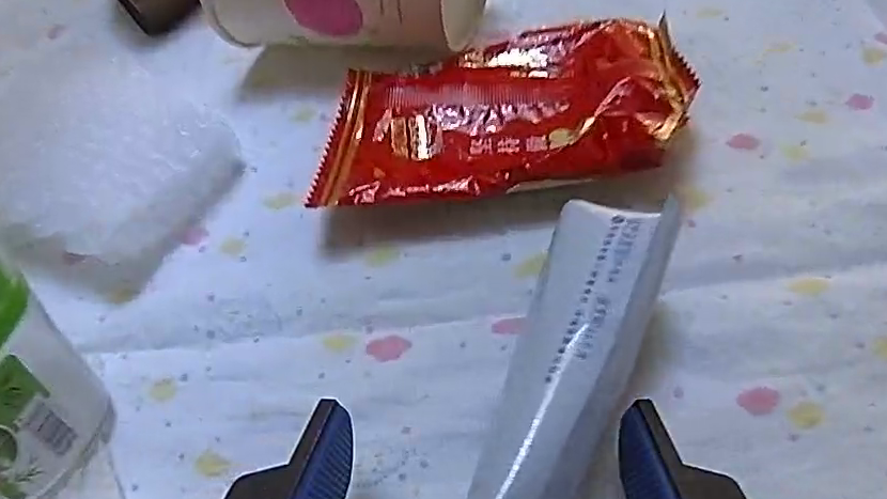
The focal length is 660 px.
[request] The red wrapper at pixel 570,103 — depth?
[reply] Roughly 175 mm
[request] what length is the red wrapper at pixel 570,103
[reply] Roughly 107 mm
